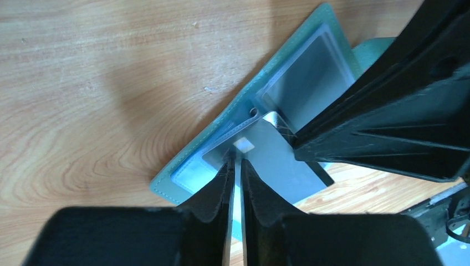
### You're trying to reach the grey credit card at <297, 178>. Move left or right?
Right.

